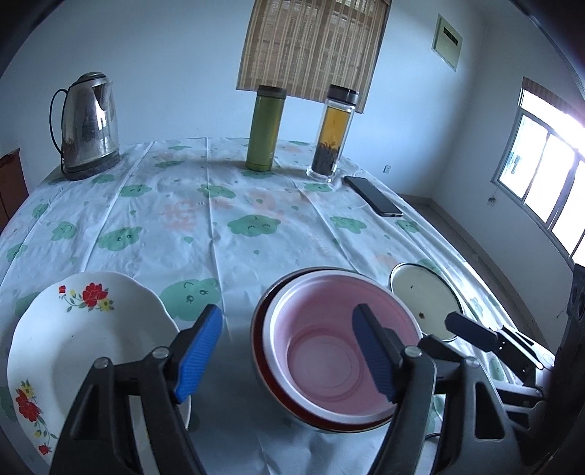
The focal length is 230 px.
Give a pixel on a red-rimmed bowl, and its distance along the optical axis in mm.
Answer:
[261, 351], 119 mm

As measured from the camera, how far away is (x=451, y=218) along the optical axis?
2596 millimetres

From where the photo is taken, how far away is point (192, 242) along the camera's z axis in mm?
257

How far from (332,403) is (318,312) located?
0.246 ft

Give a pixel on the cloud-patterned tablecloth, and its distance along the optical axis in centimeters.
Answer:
(226, 233), 28.2 centimeters

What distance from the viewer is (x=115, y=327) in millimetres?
136

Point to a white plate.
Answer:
(73, 351)

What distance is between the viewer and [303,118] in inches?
65.79

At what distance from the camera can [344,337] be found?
17.5 centimetres

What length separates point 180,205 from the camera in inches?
12.10

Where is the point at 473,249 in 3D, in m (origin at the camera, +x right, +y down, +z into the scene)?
(2.602, -0.001, 2.297)

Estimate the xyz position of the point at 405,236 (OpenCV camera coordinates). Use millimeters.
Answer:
(225, -25, 378)

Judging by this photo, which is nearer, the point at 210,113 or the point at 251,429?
the point at 251,429

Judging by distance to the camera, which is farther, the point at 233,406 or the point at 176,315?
the point at 176,315

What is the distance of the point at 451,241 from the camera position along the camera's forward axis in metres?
2.27

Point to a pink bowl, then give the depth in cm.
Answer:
(339, 351), 16.9 cm

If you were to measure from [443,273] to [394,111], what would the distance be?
226.5 cm

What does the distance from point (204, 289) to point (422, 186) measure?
3.31 meters

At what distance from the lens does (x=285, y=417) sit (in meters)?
0.14

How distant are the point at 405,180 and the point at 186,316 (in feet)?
9.80

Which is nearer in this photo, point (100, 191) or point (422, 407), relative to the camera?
point (422, 407)
